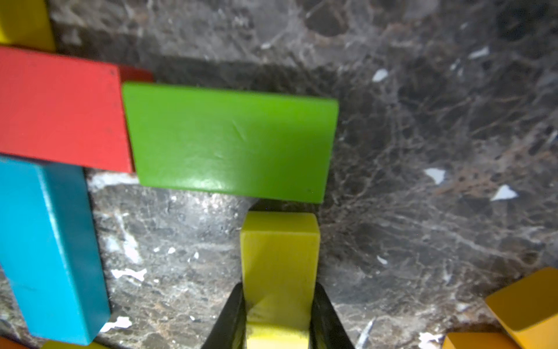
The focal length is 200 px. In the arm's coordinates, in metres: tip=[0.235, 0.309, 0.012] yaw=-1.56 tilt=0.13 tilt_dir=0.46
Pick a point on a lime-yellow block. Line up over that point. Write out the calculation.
Lime-yellow block: pixel (279, 250)
Spot straight below the gripper: (277, 288)
Error right in the picture ≈ 0.001 m
Error up in the picture ≈ 0.032 m
Picture right, in the arm's axes = (cos(yaw), sin(yaw)) = (cos(-1.56), sin(-1.56)) = (0.011, -1.000)
Picture up, in the arm's axes = (-sin(yaw), cos(yaw)) = (1.000, 0.011)
Move = error right · picture right + error up · picture up = 0.001 · (0.011, -1.000) + 0.032 · (1.000, 0.011) = (0.032, -0.001) m
New position = tip + move = (0.235, 0.309) + (0.032, -0.001) = (0.267, 0.308) m
Length of the move = √(0.032² + (-0.001)²) = 0.032 m
Lined up already (within 0.02 m)? 0.032 ≥ 0.02, so no
